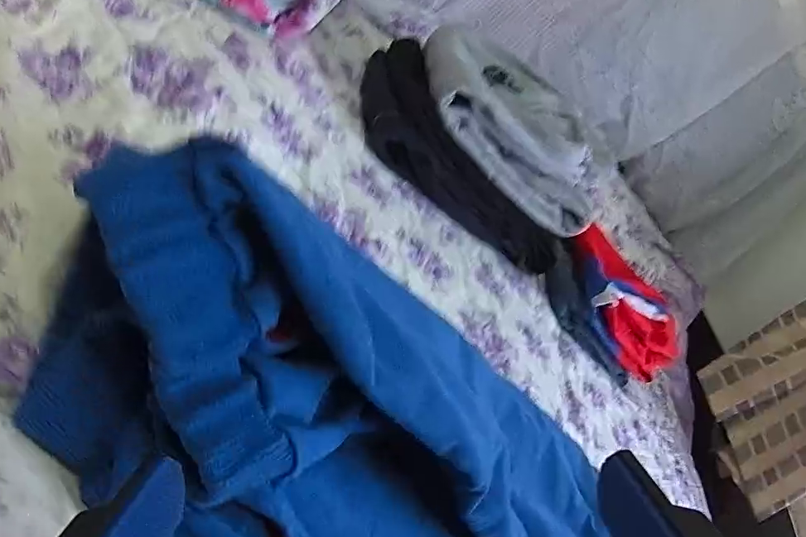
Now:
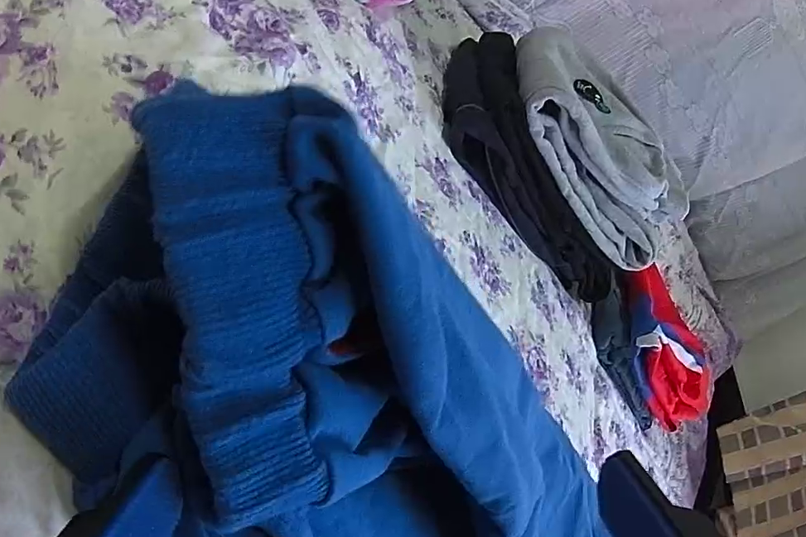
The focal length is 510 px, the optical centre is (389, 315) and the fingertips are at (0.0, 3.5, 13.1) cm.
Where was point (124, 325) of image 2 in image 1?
[99, 348]
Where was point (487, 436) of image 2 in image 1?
[425, 390]
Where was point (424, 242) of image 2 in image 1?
[331, 237]
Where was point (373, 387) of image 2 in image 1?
[317, 368]
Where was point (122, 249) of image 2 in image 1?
[89, 287]
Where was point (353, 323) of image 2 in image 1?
[282, 314]
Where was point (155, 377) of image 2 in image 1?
[130, 385]
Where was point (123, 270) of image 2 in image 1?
[92, 303]
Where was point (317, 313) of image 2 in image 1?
[251, 310]
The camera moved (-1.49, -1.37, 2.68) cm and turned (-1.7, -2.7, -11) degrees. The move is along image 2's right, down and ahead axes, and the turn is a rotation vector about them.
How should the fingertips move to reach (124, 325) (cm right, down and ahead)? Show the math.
In image 1: (99, 348)
Lens distortion: too large to triangulate
Estimated depth ≈ 11.2 cm
Right of the camera ≈ -6.4 cm
Down from the camera ≈ 0.2 cm
Offset = (right, down, depth) − fingertips = (-6.4, 0.2, 11.2) − (0.0, 3.5, 13.1) = (-6.4, -3.3, -1.9) cm
Between the fingers? no
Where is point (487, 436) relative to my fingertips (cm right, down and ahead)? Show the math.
In image 1: (425, 390)
Lens distortion: small
Corrected for the turn = (425, 390) rotated by (1.7, 2.7, 11) degrees = (435, 383)
Parallax in y = 383 − 436 = -53 px
Pixels from centre = 383 − 315 = 68 px
Depth = (focal length × move down − pixels from centre × move ahead) / parallax = (510 × (-1.37) − 68 × 2.68) / (-53) = (-698.7 − 182.24) / (-53) = -880.94 / (-53) = 16.6 cm
Right of the camera ≈ 3.3 cm
Down from the camera ≈ 4.1 cm
Offset = (right, down, depth) − fingertips = (3.3, 4.1, 16.6) − (0.0, 3.5, 13.1) = (3.3, 0.6, 3.5) cm
Between the fingers? no
